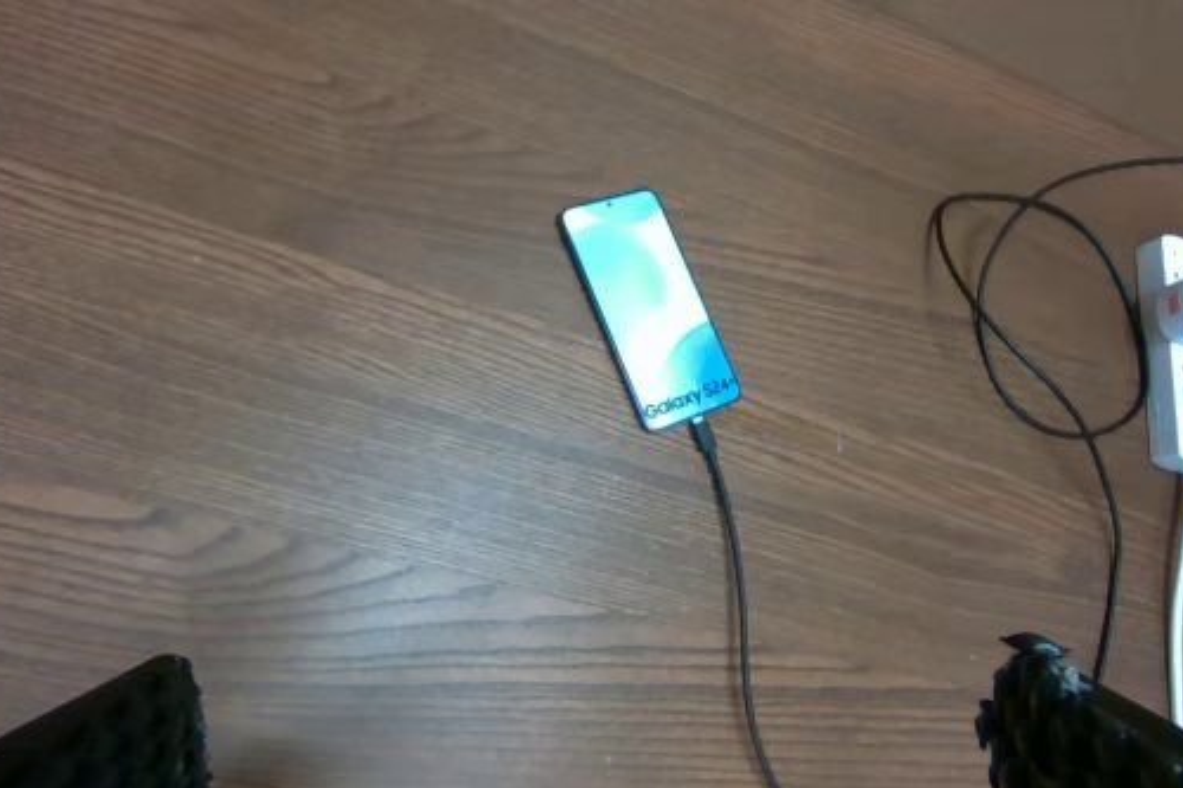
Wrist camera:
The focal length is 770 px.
From the look of it, the phone at (616, 233) is 51 cm from the camera.
The span of the phone at (616, 233) along its longest direction is 15 cm.
